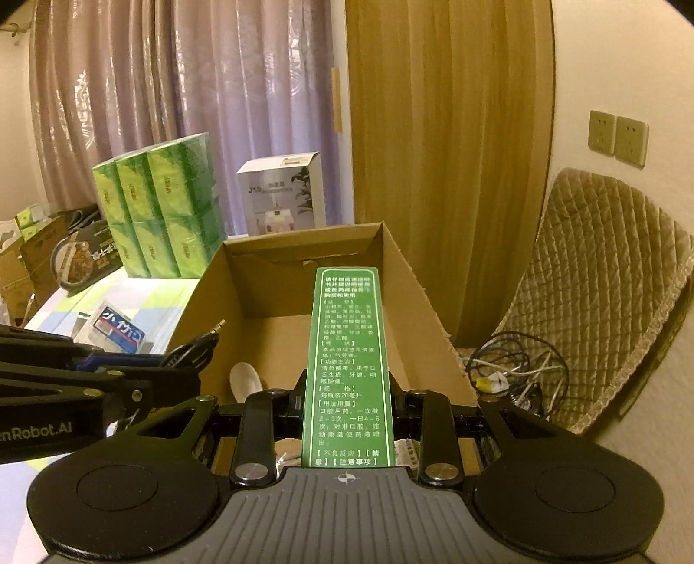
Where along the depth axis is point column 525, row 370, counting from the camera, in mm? 671 mm
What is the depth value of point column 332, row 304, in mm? 127 mm
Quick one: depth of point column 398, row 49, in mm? 515 mm
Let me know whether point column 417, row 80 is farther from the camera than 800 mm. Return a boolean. False
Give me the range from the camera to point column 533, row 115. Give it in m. 0.590 m
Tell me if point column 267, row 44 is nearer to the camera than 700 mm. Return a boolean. False
